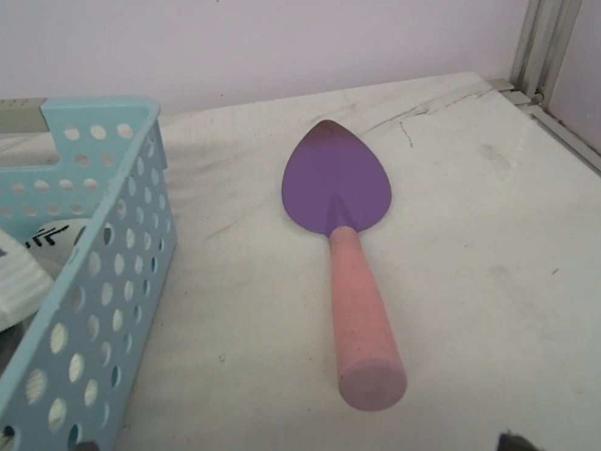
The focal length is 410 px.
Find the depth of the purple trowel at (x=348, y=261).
approximately 203 millimeters
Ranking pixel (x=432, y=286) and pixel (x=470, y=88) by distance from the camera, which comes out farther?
pixel (x=470, y=88)
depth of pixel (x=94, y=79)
approximately 372 millimeters
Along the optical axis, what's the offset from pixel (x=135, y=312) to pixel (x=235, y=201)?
approximately 98 millimeters
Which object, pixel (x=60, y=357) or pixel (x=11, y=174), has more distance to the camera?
pixel (x=11, y=174)
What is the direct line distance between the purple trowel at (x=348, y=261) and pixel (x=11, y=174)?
approximately 197 millimeters
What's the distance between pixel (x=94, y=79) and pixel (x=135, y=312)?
approximately 274 millimeters
